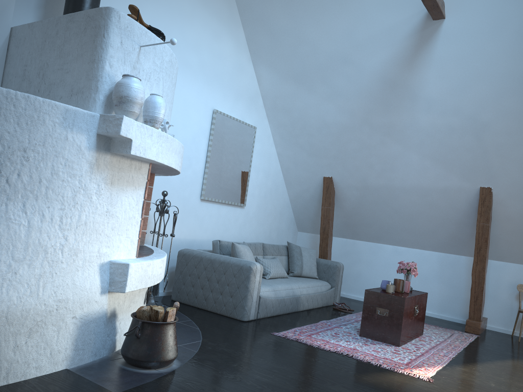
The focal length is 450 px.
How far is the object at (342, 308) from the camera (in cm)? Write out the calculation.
Endpoints: (333, 306), (354, 310)
Real size: about 29.0 cm
Size in pixels = sqrt((354 - 333)^2 + (310 - 306)^2) = 21 px
Depth = focal length * real size / size in pixels = 450 * 29.0 / 21 = 621.4 cm
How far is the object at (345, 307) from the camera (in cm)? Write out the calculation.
Endpoints: (333, 308), (354, 311)
Real size: about 29.2 cm
Size in pixels = sqrt((354 - 333)^2 + (311 - 308)^2) = 21 px
Depth = focal length * real size / size in pixels = 450 * 29.2 / 21 = 625.7 cm
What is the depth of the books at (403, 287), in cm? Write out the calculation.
Endpoints: (393, 287), (410, 287)
Real size: about 20.9 cm
Size in pixels = 410 - 393 = 17 px
Depth = focal length * real size / size in pixels = 450 * 20.9 / 17 = 553.2 cm
